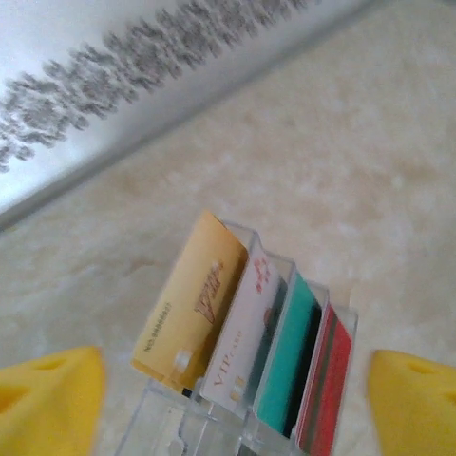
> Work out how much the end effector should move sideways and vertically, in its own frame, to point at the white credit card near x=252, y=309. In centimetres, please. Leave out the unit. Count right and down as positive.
(1.0, 5.8)
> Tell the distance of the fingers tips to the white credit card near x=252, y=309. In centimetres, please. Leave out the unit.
11.5
